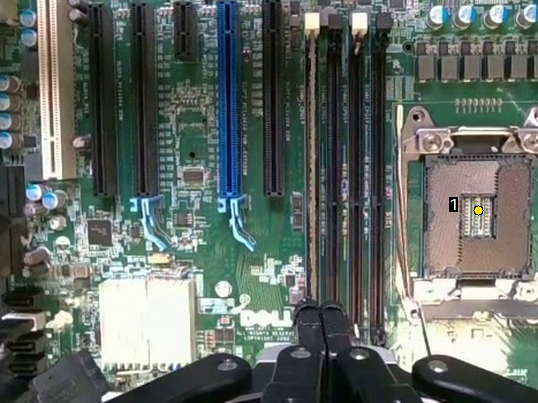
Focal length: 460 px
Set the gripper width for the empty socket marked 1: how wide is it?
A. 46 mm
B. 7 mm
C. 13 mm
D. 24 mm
A. 46 mm
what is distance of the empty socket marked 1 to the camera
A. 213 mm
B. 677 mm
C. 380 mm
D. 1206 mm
A. 213 mm
